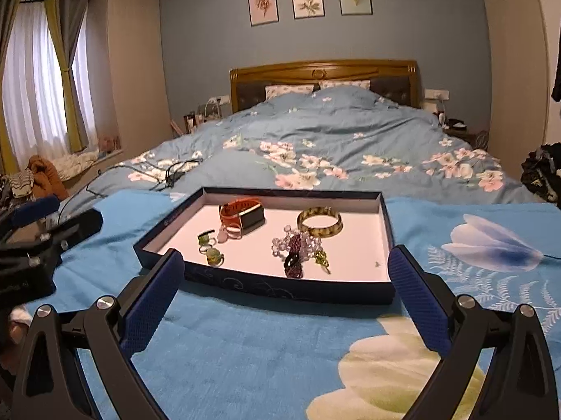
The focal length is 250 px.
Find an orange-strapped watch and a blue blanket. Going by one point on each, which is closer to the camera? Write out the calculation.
Orange-strapped watch: at (245, 214), depth ~ 34.2 cm
Blue blanket: at (227, 358), depth ~ 16.6 cm
Depths: 16.6 < 34.2
Answer: blue blanket
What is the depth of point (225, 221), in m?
0.345
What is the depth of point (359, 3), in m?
1.833
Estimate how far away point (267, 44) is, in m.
2.227
